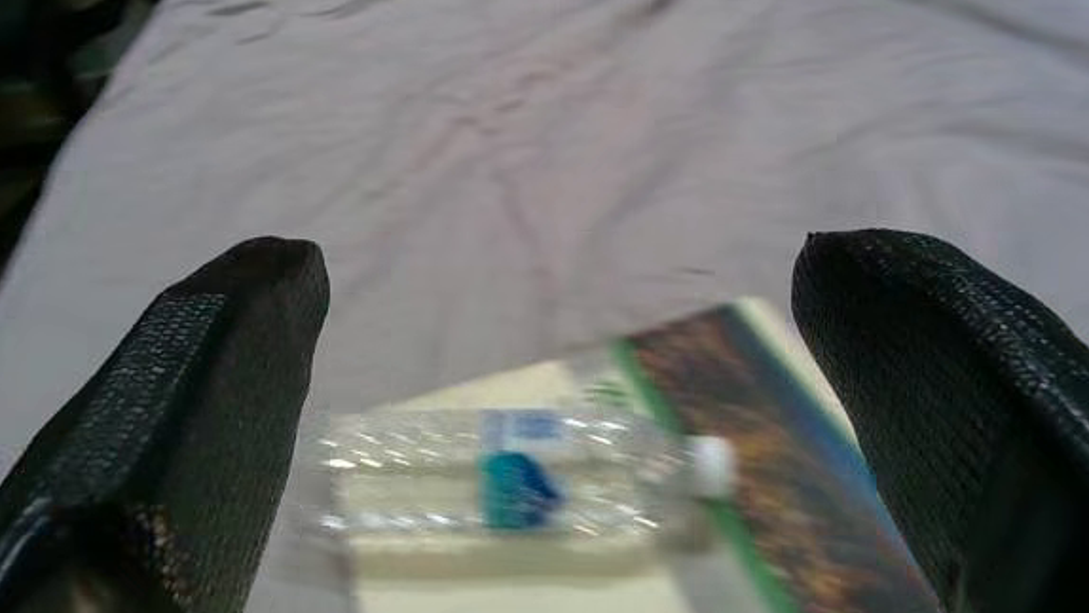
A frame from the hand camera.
grip width for the bottle at pixel (x=594, y=471) (meters) = 0.054
approx. length of the bottle at pixel (x=594, y=471) (meters) = 0.206
